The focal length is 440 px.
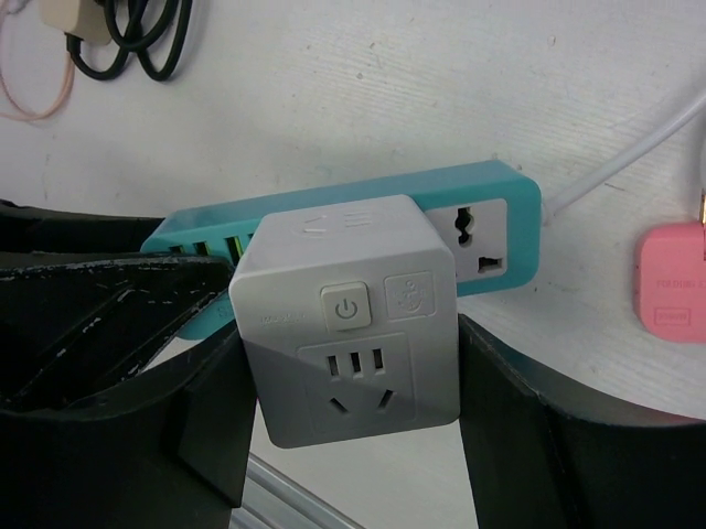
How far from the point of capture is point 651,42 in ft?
0.674

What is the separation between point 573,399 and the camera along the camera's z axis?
0.249 feet

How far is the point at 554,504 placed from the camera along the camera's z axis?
70mm

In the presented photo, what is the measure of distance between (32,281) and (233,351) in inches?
3.11

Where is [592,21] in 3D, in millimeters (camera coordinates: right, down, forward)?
(115, -125, 214)

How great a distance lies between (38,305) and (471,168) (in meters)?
0.164

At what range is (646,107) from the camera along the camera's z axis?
0.210 metres

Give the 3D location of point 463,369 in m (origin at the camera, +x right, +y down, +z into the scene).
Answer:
(0.030, 0.028, 0.126)

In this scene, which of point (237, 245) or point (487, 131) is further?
point (487, 131)

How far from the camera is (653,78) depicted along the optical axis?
20.7cm

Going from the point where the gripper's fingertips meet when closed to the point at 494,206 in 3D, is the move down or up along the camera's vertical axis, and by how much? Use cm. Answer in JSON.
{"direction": "up", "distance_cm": 4.2}

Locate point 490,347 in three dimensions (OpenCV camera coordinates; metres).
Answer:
(0.032, 0.019, 0.108)

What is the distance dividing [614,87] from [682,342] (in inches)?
5.07

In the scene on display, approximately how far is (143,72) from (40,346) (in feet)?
0.874

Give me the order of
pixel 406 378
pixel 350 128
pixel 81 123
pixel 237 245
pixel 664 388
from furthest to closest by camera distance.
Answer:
pixel 81 123
pixel 350 128
pixel 664 388
pixel 237 245
pixel 406 378

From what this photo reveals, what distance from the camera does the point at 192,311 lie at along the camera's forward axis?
16.5 cm

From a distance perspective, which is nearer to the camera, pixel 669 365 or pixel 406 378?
pixel 406 378

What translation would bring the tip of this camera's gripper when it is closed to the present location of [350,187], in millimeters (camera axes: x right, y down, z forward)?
(-3, -51, 25)

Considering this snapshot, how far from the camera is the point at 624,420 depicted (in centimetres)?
5.8

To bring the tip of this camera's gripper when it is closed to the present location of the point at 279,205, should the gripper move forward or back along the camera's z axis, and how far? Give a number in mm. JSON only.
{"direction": "forward", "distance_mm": 22}

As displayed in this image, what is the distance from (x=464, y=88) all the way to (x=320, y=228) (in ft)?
0.519

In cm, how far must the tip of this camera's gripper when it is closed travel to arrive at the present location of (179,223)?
8.4

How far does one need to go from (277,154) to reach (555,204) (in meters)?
0.179

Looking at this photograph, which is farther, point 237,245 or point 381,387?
point 237,245

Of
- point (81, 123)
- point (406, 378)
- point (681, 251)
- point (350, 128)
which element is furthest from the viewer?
point (81, 123)

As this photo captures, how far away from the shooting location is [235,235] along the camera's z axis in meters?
0.164

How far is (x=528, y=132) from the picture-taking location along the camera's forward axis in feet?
0.762
